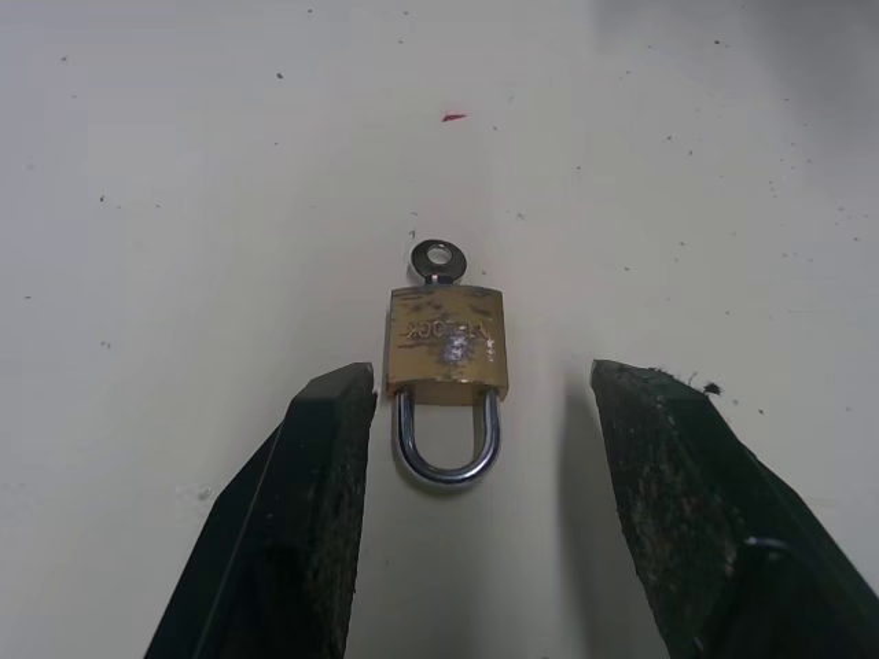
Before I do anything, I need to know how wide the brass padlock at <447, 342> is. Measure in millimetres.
About 22 mm.
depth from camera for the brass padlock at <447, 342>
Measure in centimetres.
About 10.2 cm.
